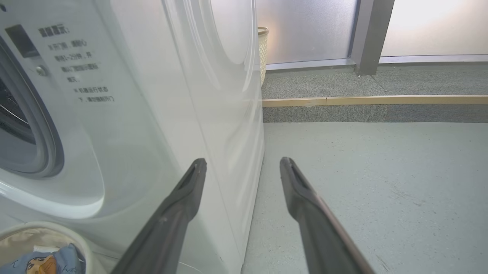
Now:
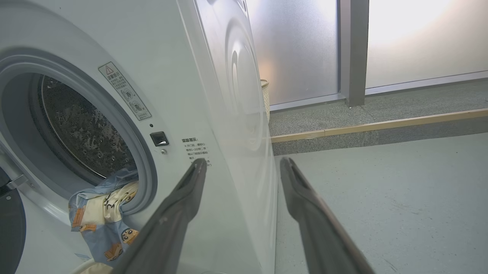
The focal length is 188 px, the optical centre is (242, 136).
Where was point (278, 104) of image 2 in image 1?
[276, 64]
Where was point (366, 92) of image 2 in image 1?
[381, 60]
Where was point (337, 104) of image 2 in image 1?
[344, 71]
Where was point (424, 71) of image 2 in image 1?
[449, 45]
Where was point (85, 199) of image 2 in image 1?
out of view
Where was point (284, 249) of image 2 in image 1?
[260, 229]
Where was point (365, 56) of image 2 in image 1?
[389, 13]
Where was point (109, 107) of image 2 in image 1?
out of view
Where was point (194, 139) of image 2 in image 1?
[63, 29]
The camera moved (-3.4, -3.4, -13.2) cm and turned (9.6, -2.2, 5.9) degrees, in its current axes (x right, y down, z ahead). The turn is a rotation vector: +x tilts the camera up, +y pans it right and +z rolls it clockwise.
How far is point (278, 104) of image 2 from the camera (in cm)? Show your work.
In image 1: (276, 64)
Lens distortion: small
With the camera's turn undone = (276, 64) rotated by (-9.6, 2.2, -5.9) degrees = (276, 95)
Shift in y = 95 - 104 = -9 px, too small to triangulate
Depth: about 119.1 cm
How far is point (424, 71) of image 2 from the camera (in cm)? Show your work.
In image 1: (449, 45)
Lens distortion: too large to triangulate
Depth: about 99.5 cm
